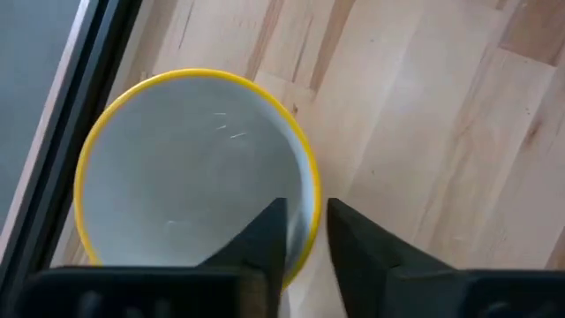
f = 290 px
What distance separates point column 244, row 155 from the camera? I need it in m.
0.125 meters from the camera.
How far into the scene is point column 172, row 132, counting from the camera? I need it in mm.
Point column 172, row 132 sits about 108 millimeters away.
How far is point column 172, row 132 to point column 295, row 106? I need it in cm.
I get 10.2 centimeters.
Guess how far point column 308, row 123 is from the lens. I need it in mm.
I'd say 193 millimeters.
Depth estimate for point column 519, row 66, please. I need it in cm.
Point column 519, row 66 sits about 18.1 centimeters away.
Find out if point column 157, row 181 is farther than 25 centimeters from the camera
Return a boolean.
False
